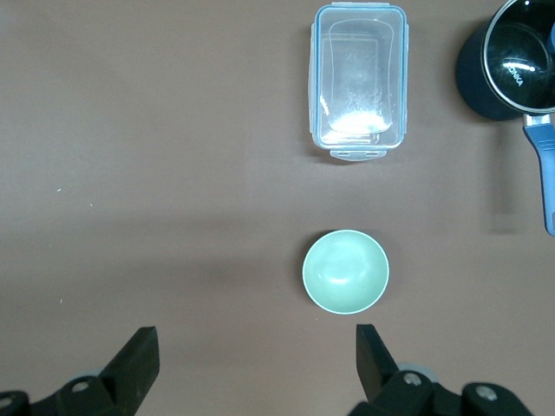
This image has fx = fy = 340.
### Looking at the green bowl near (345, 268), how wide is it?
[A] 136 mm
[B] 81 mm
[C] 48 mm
A

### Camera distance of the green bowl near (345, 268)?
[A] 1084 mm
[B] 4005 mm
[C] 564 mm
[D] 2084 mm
C

